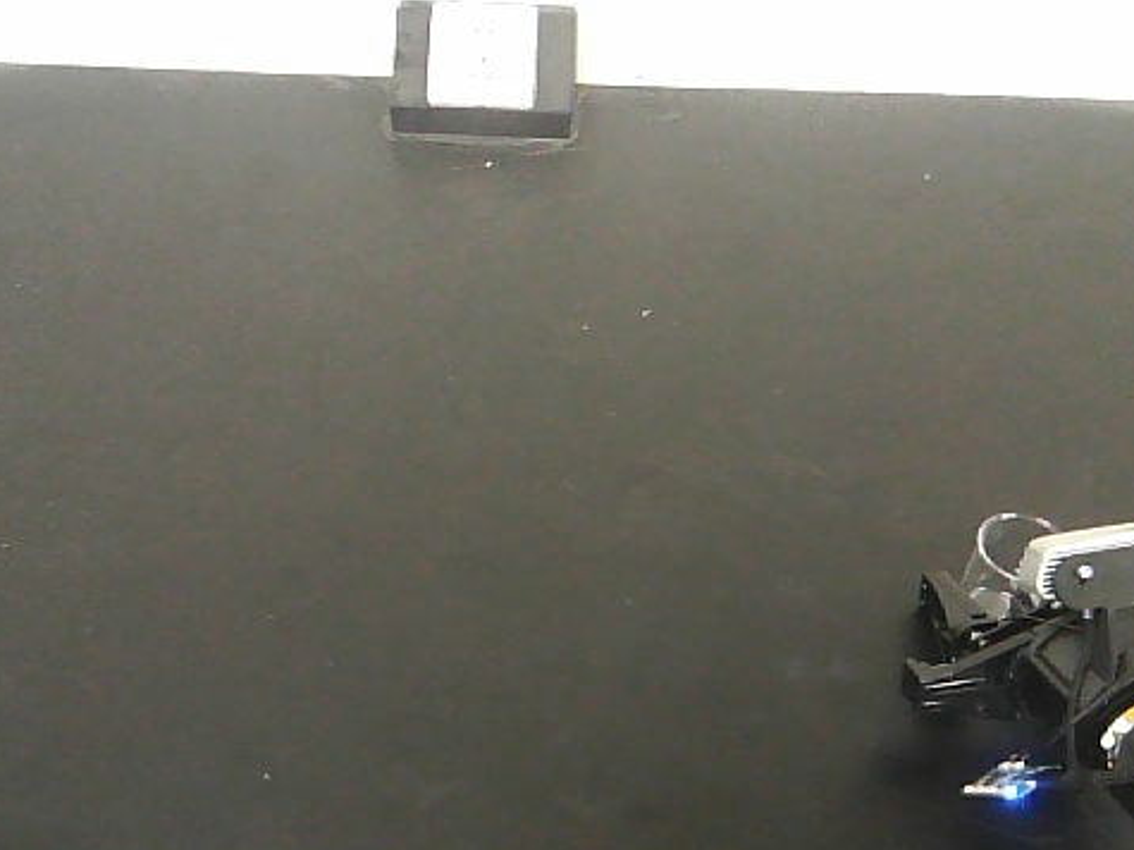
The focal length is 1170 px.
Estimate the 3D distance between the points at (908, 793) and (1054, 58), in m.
0.717
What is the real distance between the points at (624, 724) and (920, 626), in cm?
17.4
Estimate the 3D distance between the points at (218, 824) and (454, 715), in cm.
12.7
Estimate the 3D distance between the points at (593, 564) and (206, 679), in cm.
22.1
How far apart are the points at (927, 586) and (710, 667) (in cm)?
12.6
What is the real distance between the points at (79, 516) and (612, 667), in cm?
33.1
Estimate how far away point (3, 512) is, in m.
0.695
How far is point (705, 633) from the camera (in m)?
0.638
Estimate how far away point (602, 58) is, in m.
1.001
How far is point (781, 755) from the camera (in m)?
0.588
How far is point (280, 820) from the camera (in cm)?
56.5
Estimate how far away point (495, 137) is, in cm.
95.7
